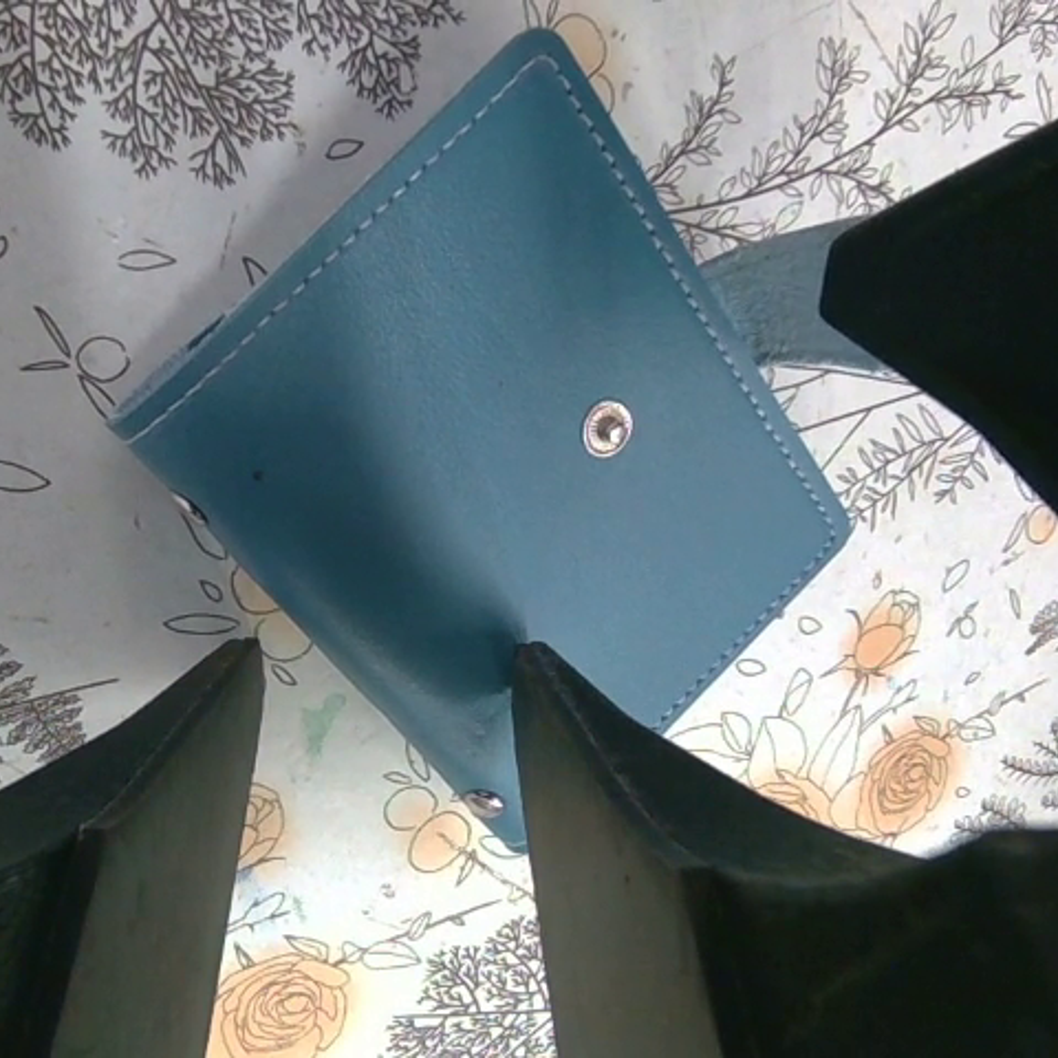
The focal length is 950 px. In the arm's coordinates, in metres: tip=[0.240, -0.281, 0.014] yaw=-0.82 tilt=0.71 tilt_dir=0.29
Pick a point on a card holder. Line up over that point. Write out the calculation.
Card holder: pixel (457, 441)
Going straight down, the gripper lands at: (387, 658)
Gap right in the picture ≈ 0.007 m
Gap up in the picture ≈ 0.036 m
Picture right, in the arm's axes = (cos(yaw), sin(yaw)) = (cos(-0.82), sin(-0.82)) = (0.682, -0.731)
Picture up, in the arm's axes = (-sin(yaw), cos(yaw)) = (0.731, 0.682)
Move = gap right × picture right + gap up × picture up = 0.007 × (0.682, -0.731) + 0.036 × (0.731, 0.682) = (0.031, 0.019) m
New position = tip + move = (0.240, -0.281) + (0.031, 0.019) = (0.271, -0.262) m
Length of the move = √(0.031² + 0.019²) = 0.036 m
Lined up already (within 0.02 m)? 0.036 ≥ 0.02, so no
